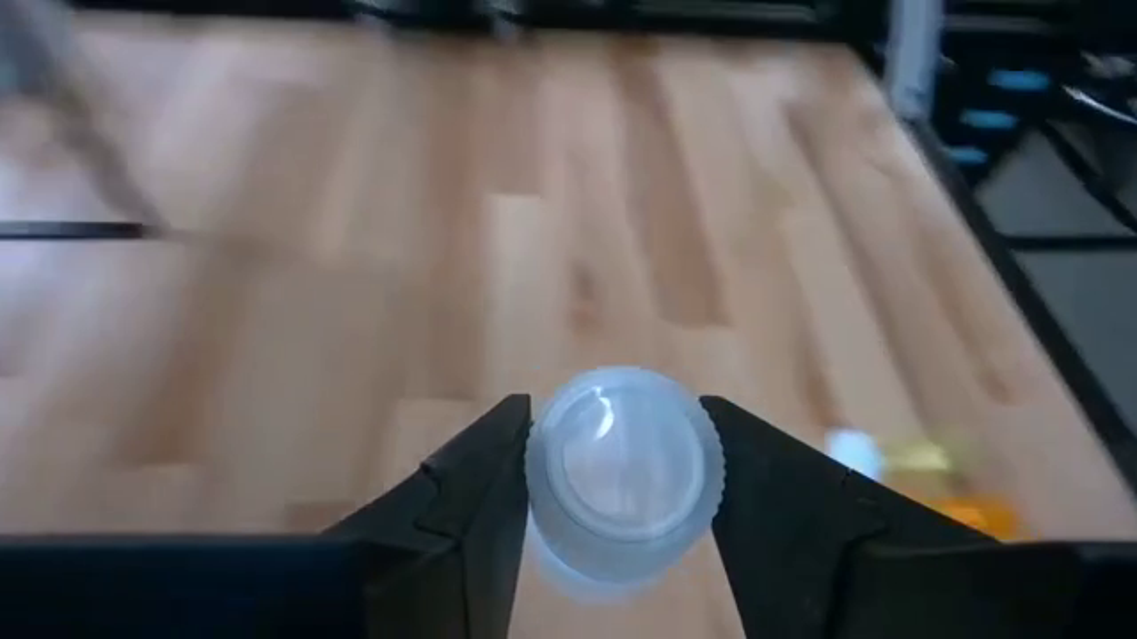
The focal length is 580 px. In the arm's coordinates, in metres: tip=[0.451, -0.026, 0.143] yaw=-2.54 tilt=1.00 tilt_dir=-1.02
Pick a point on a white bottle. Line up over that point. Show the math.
White bottle: at (620, 471)
Spot straight below the gripper: (625, 424)
Error right in the picture ~ -0.003 m
Error up in the picture ~ -0.015 m
Picture right, in the arm's axes = (cos(yaw), sin(yaw)) = (cos(-2.54), sin(-2.54)) = (-0.824, -0.566)
Picture up, in the arm's axes = (-sin(yaw), cos(yaw)) = (0.566, -0.824)
Move = error right * picture right + error up * picture up = -0.003 * (-0.824, -0.566) + (-0.015) * (0.566, -0.824) = (-0.006, 0.014) m
Target = tip + move = (0.451, -0.026) + (-0.006, 0.014) = (0.445, -0.012) m
Distance to move = sqrt((-0.006)**2 + 0.014**2) = 0.015 m
Lined up already (within 0.02 m)? 0.015 < 0.02, so yes
